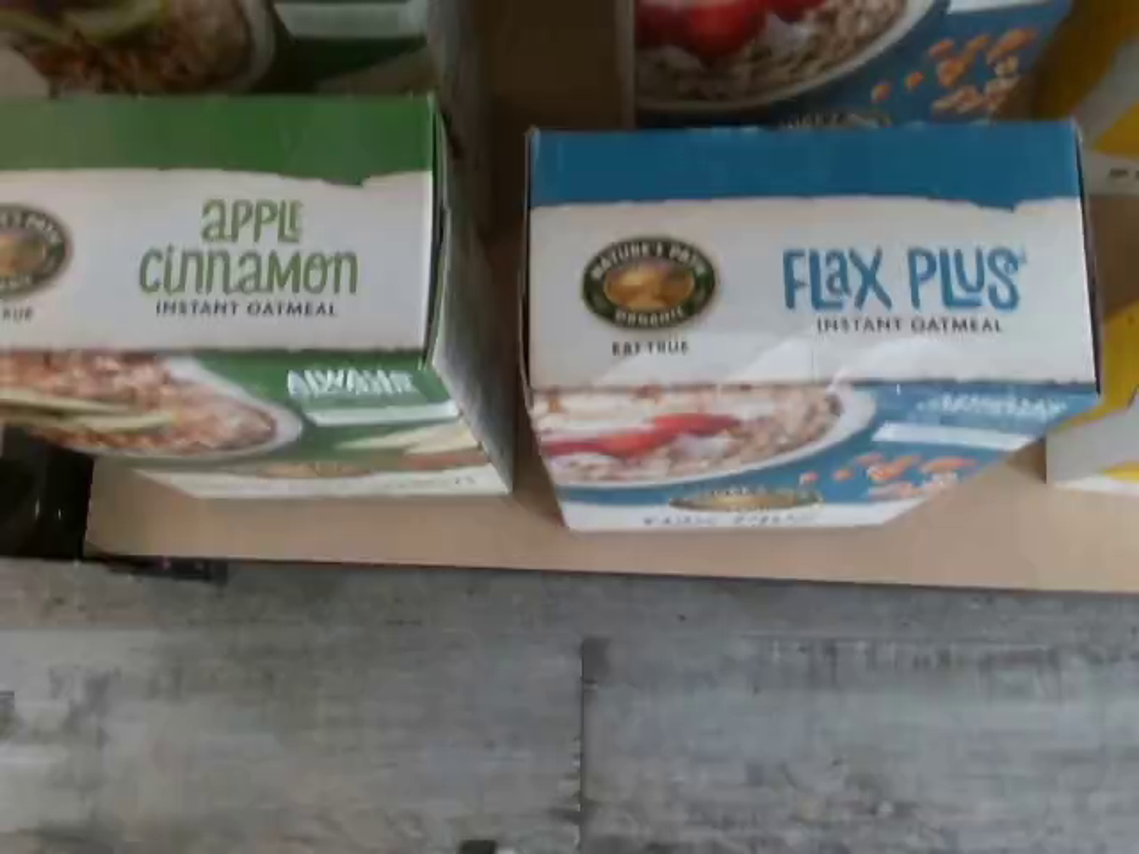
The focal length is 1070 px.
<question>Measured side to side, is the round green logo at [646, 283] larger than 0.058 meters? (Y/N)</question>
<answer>N</answer>
